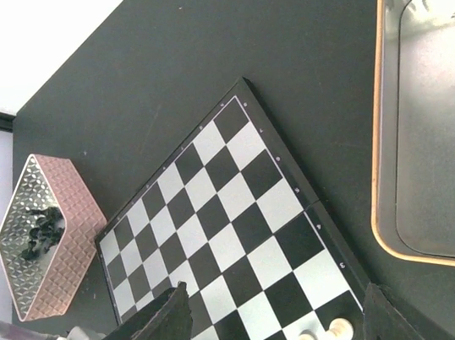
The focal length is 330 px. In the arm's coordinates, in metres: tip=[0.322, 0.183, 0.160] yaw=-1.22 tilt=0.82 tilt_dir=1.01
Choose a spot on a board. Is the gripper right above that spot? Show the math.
Board: at (230, 222)
Going straight down, the gripper lands at: (400, 270)
Offset right in the image: about -0.136 m
Offset up in the image: about 0.036 m
Image right, in the arm's axes = (cos(yaw), sin(yaw)) = (cos(-1.22), sin(-1.22)) = (0.344, -0.939)
Image up, in the arm's axes = (-sin(yaw), cos(yaw)) = (0.939, 0.344)
Move = offset right * image right + offset up * image up = -0.136 * (0.344, -0.939) + 0.036 * (0.939, 0.344) = (-0.013, 0.140) m
Goal = tip + move = (0.322, 0.183) + (-0.013, 0.140) = (0.309, 0.323) m
Length of the move = sqrt((-0.013)^2 + 0.140^2) = 0.141 m
Lined up (within 0.02 m)? 0.141 >= 0.02, so no
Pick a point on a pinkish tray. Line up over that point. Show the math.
Pinkish tray: at (44, 283)
Going straight down, the gripper lands at: (400, 270)
Offset right in the image: about -0.415 m
Offset up in the image: about -0.034 m
Image right, in the arm's axes = (cos(yaw), sin(yaw)) = (cos(-1.22), sin(-1.22)) = (0.344, -0.939)
Image up, in the arm's axes = (-sin(yaw), cos(yaw)) = (0.939, 0.344)
Move = offset right * image right + offset up * image up = -0.415 * (0.344, -0.939) + (-0.034) * (0.939, 0.344) = (-0.175, 0.378) m
Goal = tip + move = (0.322, 0.183) + (-0.175, 0.378) = (0.147, 0.561) m
Length of the move = sqrt((-0.175)^2 + 0.378^2) = 0.417 m
Already lined up (within 0.02 m)? 0.417 >= 0.02, so no
